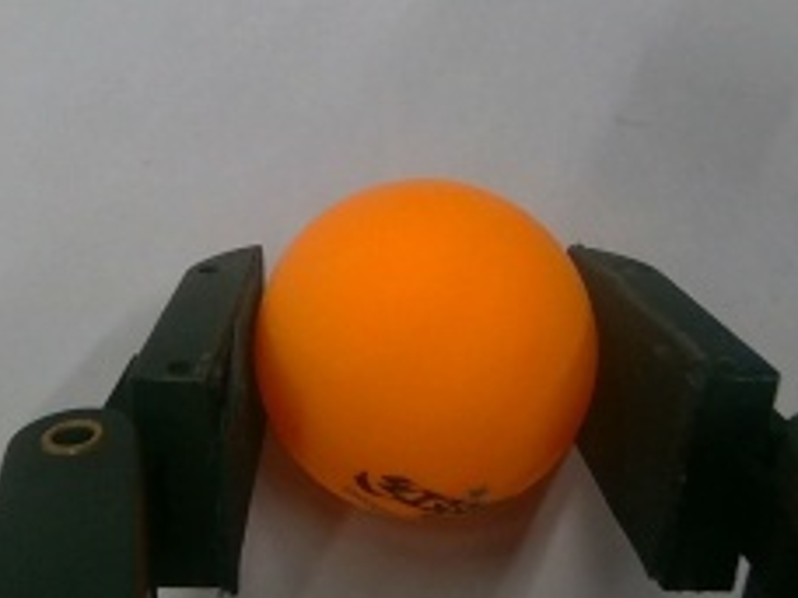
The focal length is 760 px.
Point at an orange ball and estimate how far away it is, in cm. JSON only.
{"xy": [425, 340], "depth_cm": 6.7}
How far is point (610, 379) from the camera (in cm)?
8.4
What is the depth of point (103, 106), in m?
0.136
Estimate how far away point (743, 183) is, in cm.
13.2
